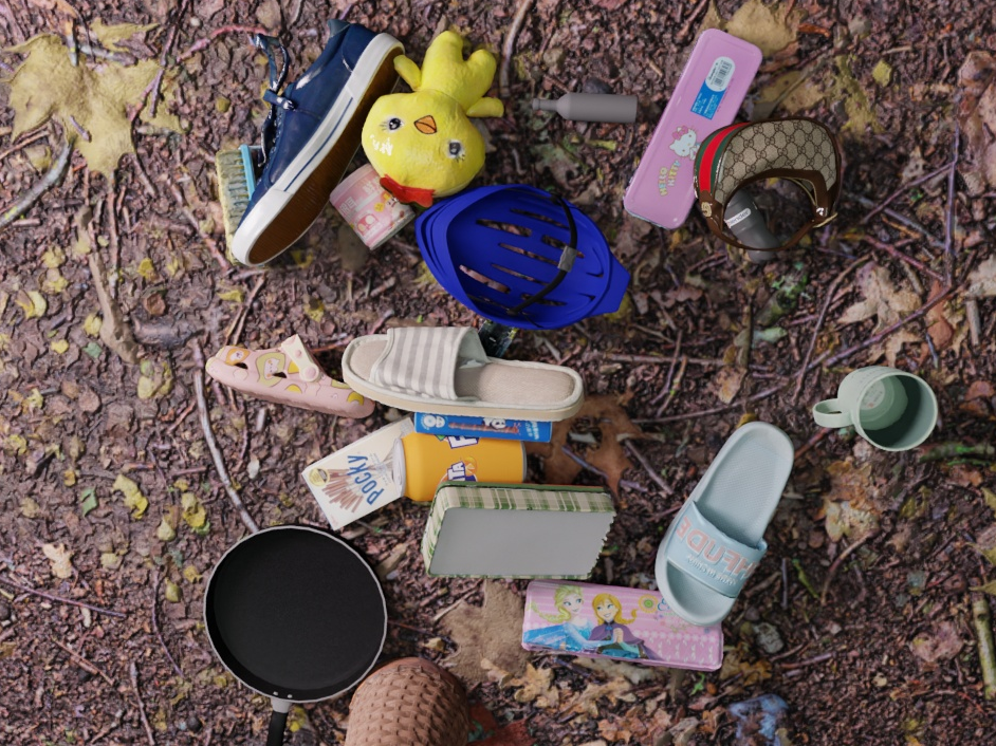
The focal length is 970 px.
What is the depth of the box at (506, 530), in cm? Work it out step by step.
Opposite edges: (425, 526), (608, 532)
True size parallel to the image plane ≈ 20.6 cm
Size in pixels = √((608 - 425)² + (532 - 526)²) = 183 px
Distance from the camera = focal length · true size / size in pixels = 970 · 20.6 / 183 = 109.2 cm
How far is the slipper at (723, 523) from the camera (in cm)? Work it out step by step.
Opposite edges: (784, 431), (675, 612)
True size parallel to the image plane ≈ 23.8 cm
Size in pixels = √((784 - 675)² + (612 - 431)²) = 211 px
Distance from the camera = focal length · true size / size in pixels = 970 · 23.8 / 211 = 109.4 cm
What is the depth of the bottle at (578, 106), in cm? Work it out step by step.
Opposite edges: (531, 104), (638, 110)
True size parallel to the image plane ≈ 11.7 cm
Size in pixels = √((638 - 531)² + (110 - 104)²) = 107 px
Distance from the camera = focal length · true size / size in pixels = 970 · 11.7 / 107 = 106.1 cm
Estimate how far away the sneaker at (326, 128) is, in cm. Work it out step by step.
Opposite edges: (362, 25), (233, 258)
True size parallel to the image plane ≈ 28.9 cm
Size in pixels = √((362 - 233)² + (258 - 25)²) = 266 px
Distance from the camera = focal length · true size / size in pixels = 970 · 28.9 / 266 = 105.4 cm
